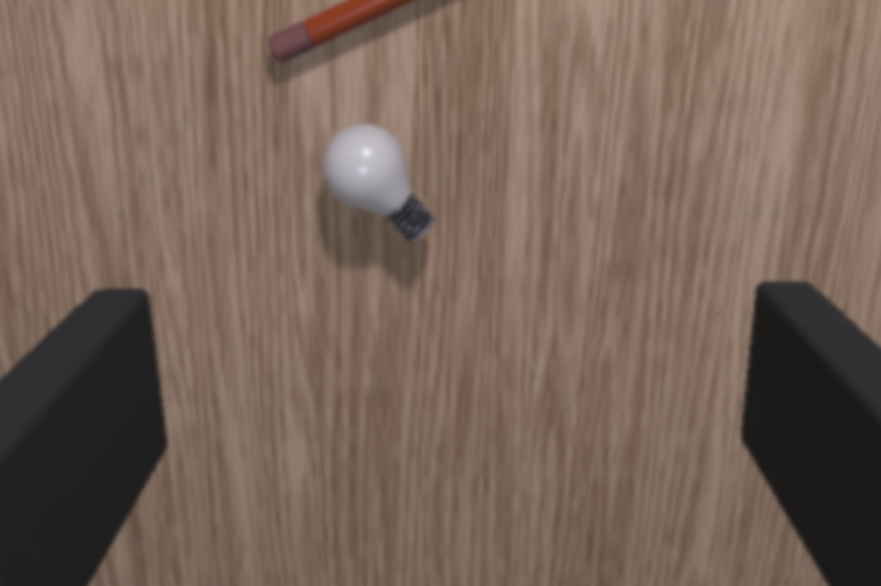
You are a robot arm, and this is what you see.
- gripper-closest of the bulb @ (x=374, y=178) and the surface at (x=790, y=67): the bulb @ (x=374, y=178)
